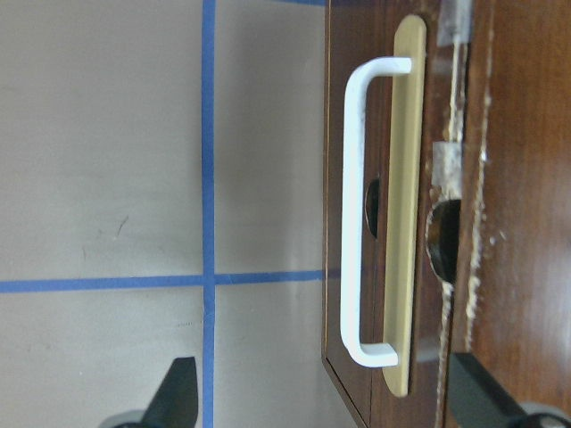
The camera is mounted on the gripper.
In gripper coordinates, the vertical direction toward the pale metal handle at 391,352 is down.
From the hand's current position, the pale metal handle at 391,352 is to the right.
